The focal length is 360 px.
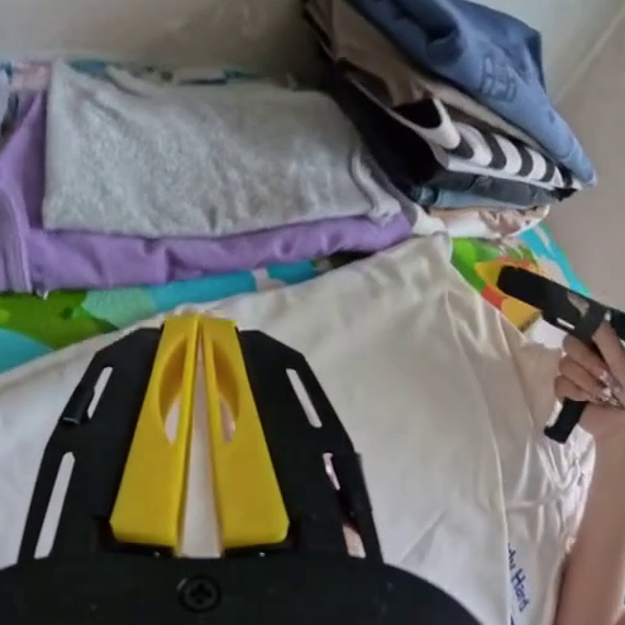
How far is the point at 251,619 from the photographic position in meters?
0.04

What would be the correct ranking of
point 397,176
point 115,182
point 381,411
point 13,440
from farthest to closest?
point 397,176, point 381,411, point 115,182, point 13,440

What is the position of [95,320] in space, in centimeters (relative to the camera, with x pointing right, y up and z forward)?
(-14.6, -0.6, 21.1)

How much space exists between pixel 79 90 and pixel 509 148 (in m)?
0.49

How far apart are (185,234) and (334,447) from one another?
21.9 cm

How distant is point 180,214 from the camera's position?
258 millimetres

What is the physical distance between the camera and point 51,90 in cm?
23.0

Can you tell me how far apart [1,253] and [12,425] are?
109 millimetres

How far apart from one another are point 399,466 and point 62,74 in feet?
1.56

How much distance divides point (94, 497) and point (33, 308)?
0.20 metres

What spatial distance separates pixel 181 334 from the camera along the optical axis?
0.336 ft

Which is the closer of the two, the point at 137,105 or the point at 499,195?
the point at 137,105

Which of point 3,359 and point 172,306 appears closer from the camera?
point 3,359

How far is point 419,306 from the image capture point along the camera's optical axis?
34.6 centimetres

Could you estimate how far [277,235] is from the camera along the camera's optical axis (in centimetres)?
29.0

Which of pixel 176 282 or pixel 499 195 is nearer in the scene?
pixel 176 282

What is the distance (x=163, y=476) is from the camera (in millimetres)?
64

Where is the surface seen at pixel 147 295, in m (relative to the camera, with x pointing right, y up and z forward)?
(-0.119, 0.013, 0.240)

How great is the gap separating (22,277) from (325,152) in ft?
1.02

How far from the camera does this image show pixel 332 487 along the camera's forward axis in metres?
0.07

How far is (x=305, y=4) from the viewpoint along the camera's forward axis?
435mm

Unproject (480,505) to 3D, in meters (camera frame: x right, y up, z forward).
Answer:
(0.157, -0.164, 0.279)

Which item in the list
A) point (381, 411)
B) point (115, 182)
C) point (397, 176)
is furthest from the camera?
point (397, 176)
